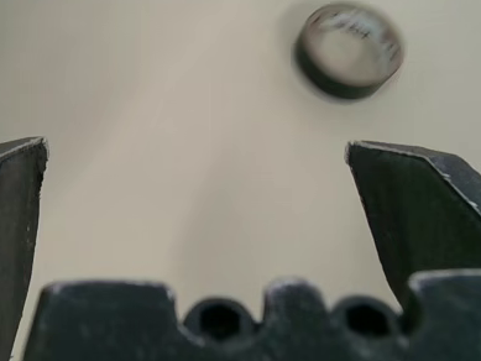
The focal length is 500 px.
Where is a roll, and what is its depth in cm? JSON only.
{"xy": [350, 50], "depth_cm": 25.7}
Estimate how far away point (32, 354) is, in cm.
4.6
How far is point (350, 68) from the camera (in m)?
0.253
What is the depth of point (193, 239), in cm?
21.2
